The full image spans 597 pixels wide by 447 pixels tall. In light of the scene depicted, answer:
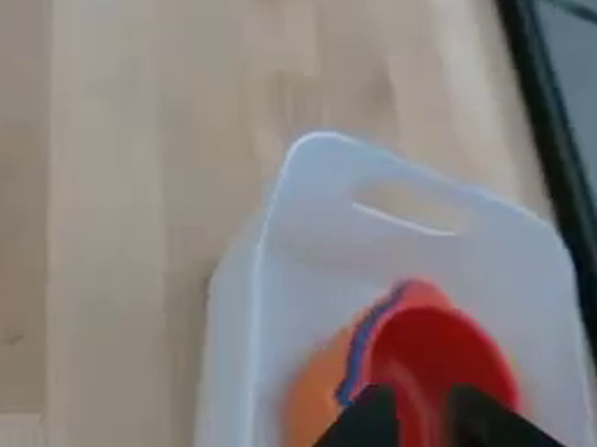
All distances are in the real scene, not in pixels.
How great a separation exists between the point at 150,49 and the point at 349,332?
169 millimetres

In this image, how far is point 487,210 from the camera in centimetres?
30.4

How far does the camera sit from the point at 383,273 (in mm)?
339

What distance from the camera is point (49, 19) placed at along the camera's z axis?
33.7cm

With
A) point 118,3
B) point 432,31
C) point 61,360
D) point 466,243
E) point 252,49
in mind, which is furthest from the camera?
point 432,31

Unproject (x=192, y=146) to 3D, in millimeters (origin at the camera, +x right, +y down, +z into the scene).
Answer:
(-47, -34, 343)

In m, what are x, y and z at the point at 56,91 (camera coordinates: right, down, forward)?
(-0.100, -0.054, 0.322)

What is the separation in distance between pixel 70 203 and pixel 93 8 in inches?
4.05

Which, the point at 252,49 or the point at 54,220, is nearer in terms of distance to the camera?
the point at 54,220

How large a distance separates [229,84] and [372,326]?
0.531ft

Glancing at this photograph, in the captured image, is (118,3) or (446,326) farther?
(118,3)

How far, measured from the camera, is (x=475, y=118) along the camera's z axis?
1.514ft

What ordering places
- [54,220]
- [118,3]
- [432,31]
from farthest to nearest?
1. [432,31]
2. [118,3]
3. [54,220]

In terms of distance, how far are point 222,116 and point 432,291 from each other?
0.140 metres

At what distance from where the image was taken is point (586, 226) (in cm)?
44.1

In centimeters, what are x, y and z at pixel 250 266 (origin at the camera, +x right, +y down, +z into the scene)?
(-1.7, 1.6, 26.7)

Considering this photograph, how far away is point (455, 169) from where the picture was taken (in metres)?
0.429

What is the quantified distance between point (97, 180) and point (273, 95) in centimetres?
11.1

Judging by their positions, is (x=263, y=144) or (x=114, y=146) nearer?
(x=114, y=146)

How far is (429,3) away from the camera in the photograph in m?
0.493

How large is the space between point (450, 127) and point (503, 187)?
0.048 meters

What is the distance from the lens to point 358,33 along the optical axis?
44.1cm

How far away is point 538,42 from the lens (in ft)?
1.673
